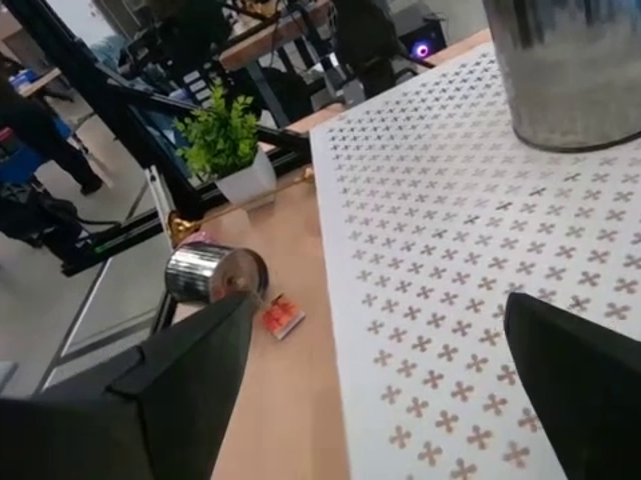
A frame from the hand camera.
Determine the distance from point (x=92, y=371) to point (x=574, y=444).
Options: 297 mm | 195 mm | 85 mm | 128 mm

85 mm

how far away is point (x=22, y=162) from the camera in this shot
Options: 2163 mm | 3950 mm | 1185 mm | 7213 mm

3950 mm

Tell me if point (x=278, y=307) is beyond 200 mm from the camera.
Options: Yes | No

Yes

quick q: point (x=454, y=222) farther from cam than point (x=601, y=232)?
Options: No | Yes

Yes

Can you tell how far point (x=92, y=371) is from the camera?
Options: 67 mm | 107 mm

67 mm

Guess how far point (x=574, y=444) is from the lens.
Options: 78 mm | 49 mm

78 mm

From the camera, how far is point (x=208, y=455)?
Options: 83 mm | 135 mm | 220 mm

83 mm

